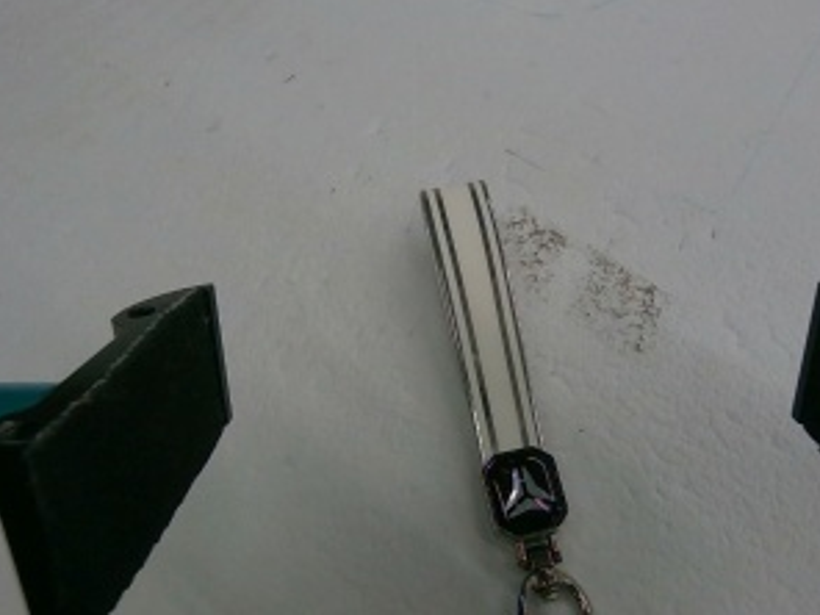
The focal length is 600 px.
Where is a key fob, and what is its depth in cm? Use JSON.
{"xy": [488, 339], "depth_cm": 14.0}
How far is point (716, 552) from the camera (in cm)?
12.6
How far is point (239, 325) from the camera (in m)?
0.159
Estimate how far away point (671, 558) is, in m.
0.126
